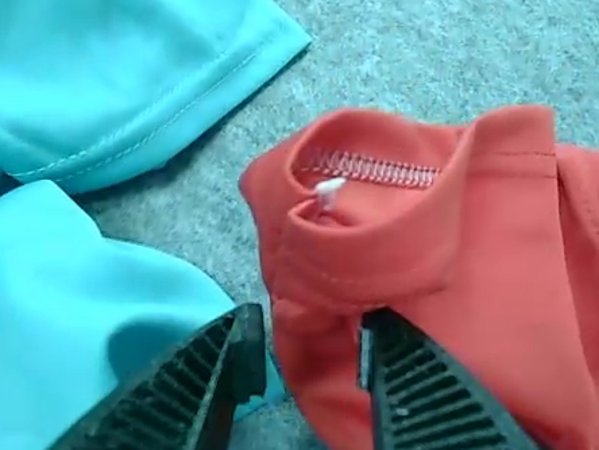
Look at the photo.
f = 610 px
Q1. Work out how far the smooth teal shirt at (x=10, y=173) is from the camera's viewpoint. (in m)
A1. 0.165m.

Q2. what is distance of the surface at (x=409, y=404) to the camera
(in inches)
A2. 3.8in.

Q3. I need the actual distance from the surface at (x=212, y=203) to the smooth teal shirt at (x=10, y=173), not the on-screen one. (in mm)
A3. 59mm.

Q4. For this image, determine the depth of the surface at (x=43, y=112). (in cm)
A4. 16.6cm.

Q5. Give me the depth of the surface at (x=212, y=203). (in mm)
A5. 196mm.

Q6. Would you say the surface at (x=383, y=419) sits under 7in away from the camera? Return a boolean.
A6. True

